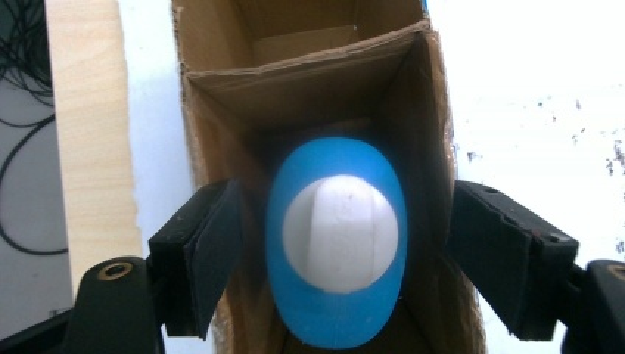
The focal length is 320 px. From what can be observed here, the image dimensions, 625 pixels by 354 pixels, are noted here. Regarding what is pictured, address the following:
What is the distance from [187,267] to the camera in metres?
0.07

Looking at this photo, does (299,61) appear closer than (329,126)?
Yes

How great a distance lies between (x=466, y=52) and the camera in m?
0.28

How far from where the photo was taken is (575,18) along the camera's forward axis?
0.28m

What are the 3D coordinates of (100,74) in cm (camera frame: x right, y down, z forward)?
(-20.7, -10.0, 30.9)

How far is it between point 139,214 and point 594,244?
400mm

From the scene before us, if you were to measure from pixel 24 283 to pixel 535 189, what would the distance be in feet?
4.14

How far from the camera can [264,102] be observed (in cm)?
16.3

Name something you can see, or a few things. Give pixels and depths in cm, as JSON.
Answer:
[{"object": "round white cap", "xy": [338, 236], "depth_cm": 7.0}]

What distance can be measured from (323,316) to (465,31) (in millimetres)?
291

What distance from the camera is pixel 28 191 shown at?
93.6 cm

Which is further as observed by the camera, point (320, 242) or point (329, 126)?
point (329, 126)

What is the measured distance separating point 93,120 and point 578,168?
1.460ft

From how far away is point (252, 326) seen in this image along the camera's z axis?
0.504 feet

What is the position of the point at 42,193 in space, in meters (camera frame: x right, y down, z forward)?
(-0.798, 0.049, 0.934)

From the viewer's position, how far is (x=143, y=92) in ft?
0.98

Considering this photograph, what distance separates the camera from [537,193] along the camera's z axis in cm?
27.4

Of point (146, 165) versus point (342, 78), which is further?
point (146, 165)
